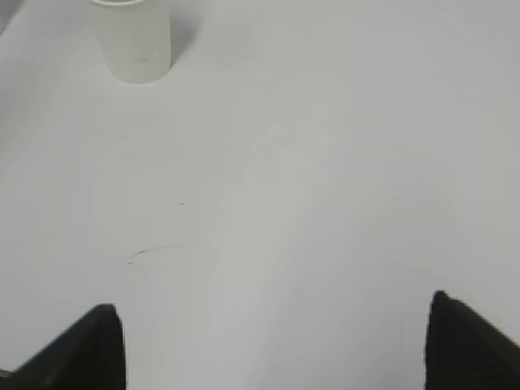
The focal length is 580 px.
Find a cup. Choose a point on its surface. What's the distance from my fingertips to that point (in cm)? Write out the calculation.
Where the fingertips would meet: at (276, 337), depth ≈ 12.1 cm
Cup: at (127, 15), depth ≈ 42.0 cm
Ahead = object depth - fingertip depth = 42.0 - 12.1 = 29.9 cm
Right of the fingertips ≈ -11.0 cm
Down from the fingertips ≈ -17.0 cm
Distance = √(ahead² + right² + down²) = √(29.9² + (-11.0)² + (-17.0)²) = 36.1 cm
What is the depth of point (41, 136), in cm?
44.5
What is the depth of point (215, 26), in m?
0.531
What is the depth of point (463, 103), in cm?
48.4
